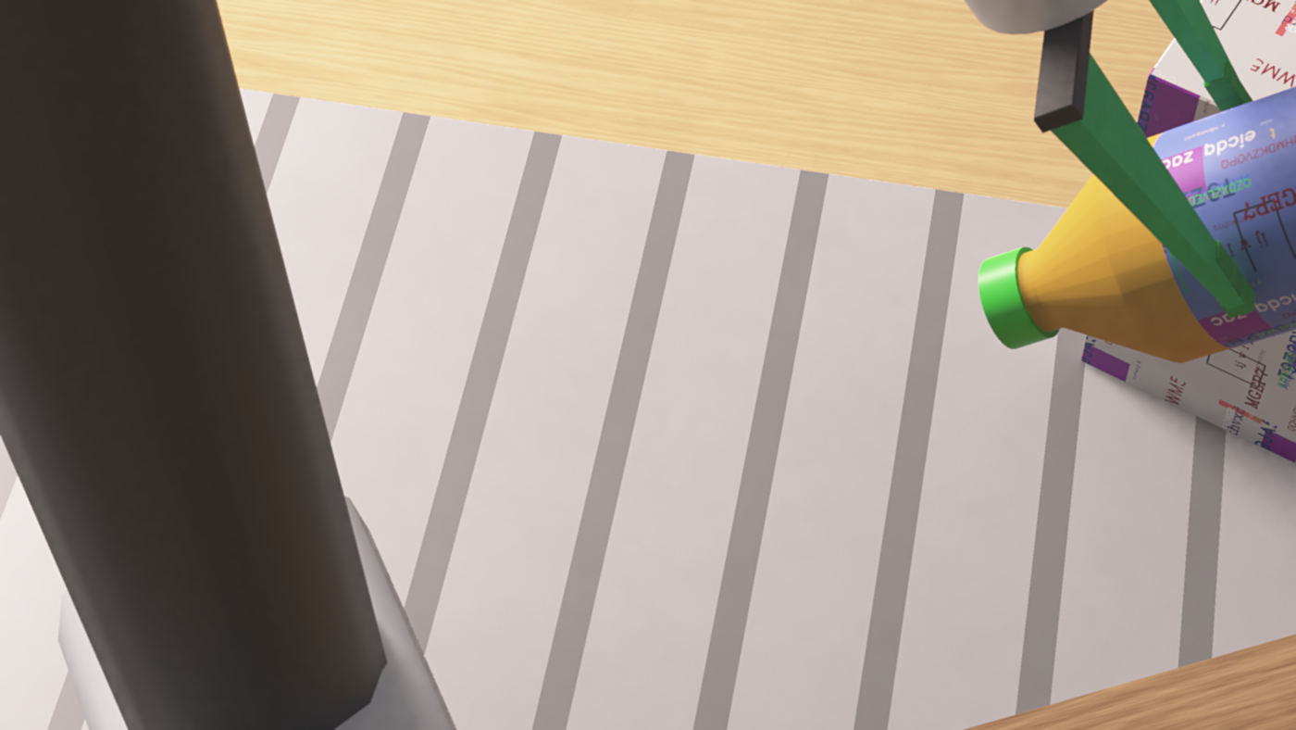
Question: Can you estimate how far the point at x=770, y=579 is from the point at x=314, y=356, in cm? Leave out the unit.
Answer: 20.2

Question: Work out how far the bottle at x=1139, y=275 is from the point at x=557, y=291. [cm] Leave out the unit.
Answer: 33.0

Question: In this picture, how far from the camera is the bottle at x=1139, y=275, in cm? Leave out the unit.
Answer: 80.6

Question: Tell me how far it is between the point at x=169, y=347 and the point at x=99, y=196. [cm] Leave out the unit.
Answer: 5.6

Question: Which one is closer to the lens, the point at x=169, y=347 or the point at x=770, y=579, in this image?
Answer: point at x=169, y=347

Question: How do the point at x=314, y=356 and the point at x=99, y=196 compare, which is closer to the camera?
Answer: point at x=99, y=196

Question: quick q: the point at x=557, y=291 under 180 centimetres from the cam?
Answer: Yep

